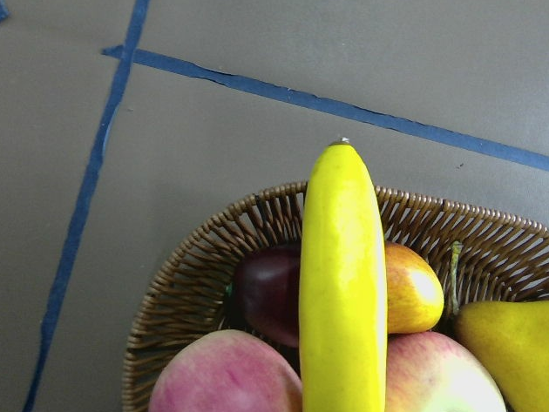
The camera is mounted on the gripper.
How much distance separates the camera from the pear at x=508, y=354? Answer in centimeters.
22 centimeters from the camera.
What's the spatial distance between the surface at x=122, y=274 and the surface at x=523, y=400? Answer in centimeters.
25 centimeters or so.
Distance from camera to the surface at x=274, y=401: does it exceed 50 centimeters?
no
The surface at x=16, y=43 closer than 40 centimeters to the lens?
yes
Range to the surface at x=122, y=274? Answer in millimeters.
That's 271 millimeters.
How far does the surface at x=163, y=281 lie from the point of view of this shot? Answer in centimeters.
The surface at x=163, y=281 sits about 23 centimeters away.
